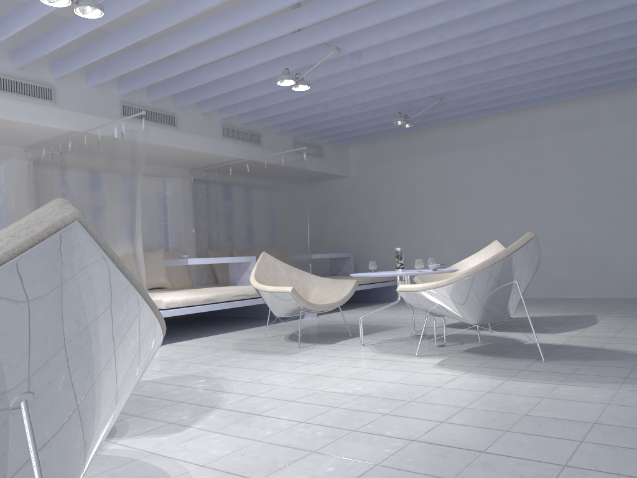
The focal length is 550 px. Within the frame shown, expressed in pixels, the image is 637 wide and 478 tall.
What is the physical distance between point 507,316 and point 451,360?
1.58ft

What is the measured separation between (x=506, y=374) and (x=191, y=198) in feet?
18.4

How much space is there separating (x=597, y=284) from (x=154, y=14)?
5.92m

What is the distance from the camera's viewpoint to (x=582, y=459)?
5.55ft

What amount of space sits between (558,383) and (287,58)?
150 inches

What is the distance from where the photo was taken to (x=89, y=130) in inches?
200

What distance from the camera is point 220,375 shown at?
3290mm

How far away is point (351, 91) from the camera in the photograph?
6.04 m

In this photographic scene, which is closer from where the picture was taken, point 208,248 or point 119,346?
point 119,346

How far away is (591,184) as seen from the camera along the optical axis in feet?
22.8

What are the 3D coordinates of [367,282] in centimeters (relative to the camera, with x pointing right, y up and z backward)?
(66, -58, -735)

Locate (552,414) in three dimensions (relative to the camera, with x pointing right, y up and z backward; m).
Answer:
(0.92, -0.69, -2.16)

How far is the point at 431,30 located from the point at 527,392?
333 cm

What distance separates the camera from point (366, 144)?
891cm

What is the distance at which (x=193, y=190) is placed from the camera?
756 centimetres

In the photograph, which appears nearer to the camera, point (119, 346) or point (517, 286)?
point (119, 346)

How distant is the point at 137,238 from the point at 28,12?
6.04ft

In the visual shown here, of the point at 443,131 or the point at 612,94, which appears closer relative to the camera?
the point at 612,94

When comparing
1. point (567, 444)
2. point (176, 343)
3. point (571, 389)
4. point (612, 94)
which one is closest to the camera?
point (567, 444)

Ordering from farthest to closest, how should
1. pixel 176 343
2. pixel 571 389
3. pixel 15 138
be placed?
pixel 15 138 → pixel 176 343 → pixel 571 389

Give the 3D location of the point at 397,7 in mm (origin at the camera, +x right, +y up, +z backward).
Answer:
(595, 1732, -4136)

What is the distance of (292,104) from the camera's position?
21.4 feet

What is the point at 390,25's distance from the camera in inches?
180
